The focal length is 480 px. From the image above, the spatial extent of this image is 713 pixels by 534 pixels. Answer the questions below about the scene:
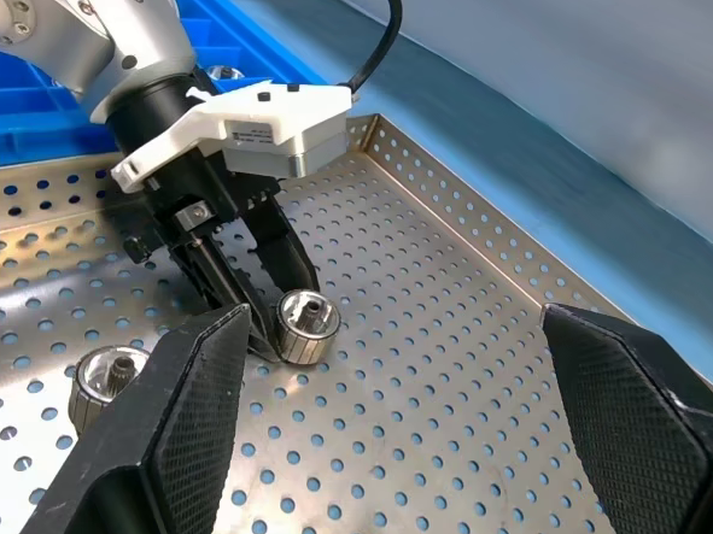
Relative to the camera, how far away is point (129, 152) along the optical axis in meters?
0.21

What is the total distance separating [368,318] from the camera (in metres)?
0.29

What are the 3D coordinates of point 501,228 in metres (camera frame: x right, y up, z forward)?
(0.114, 0.031, 0.378)

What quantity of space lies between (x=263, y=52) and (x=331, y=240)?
19.0cm

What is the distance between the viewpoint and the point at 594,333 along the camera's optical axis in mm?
84

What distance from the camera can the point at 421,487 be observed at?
0.23 metres

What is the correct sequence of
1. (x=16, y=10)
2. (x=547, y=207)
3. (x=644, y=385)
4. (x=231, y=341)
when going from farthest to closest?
1. (x=547, y=207)
2. (x=16, y=10)
3. (x=231, y=341)
4. (x=644, y=385)

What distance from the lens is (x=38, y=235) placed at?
0.807 feet

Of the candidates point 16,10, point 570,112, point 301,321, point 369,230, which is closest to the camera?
point 16,10

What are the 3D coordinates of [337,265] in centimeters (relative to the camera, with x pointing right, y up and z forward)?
(-1.3, 0.1, 31.8)

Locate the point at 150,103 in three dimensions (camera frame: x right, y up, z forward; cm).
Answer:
(-9.0, 7.1, 20.1)

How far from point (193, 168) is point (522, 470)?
0.746 ft

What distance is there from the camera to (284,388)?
238 mm

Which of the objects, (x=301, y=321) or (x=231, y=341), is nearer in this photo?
(x=231, y=341)

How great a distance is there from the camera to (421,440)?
0.811ft

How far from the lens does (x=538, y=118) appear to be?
645mm

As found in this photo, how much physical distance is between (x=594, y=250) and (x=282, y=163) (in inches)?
14.84

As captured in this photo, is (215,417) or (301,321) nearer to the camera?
(215,417)

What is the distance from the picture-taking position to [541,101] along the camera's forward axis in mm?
631

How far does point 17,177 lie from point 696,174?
0.64m

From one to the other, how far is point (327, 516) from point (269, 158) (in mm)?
152

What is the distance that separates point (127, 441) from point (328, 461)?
17.6 centimetres

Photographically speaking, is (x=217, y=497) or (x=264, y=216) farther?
(x=264, y=216)
